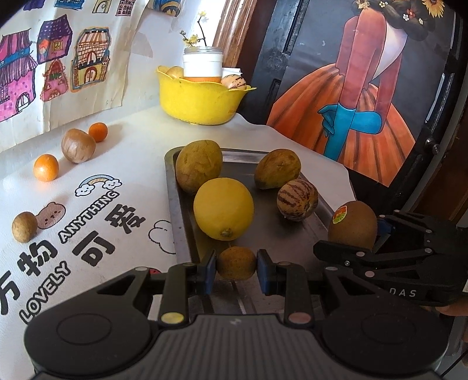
The small brown round fruit near (x=78, y=145) is placed, relative to the yellow lemon near (x=223, y=203), to the left in this shot.
Which way the small brown round fruit near (x=78, y=145) moves to reach the yellow bowl near (x=205, y=103), left or right in the image: right.
the depth move for the small brown round fruit near (x=78, y=145) to reach the yellow bowl near (x=205, y=103), relative to the camera, is farther
Vertical direction of the small brown round fruit near (x=78, y=145) from the yellow lemon near (x=223, y=203) in the frame: up
The answer for where the yellow lemon near (x=223, y=203) is vertically in the image relative to the yellow bowl near (x=205, y=103) is down.
In terms of distance from the viewer, the yellow bowl near (x=205, y=103) is, compared with the yellow lemon near (x=223, y=203), farther.
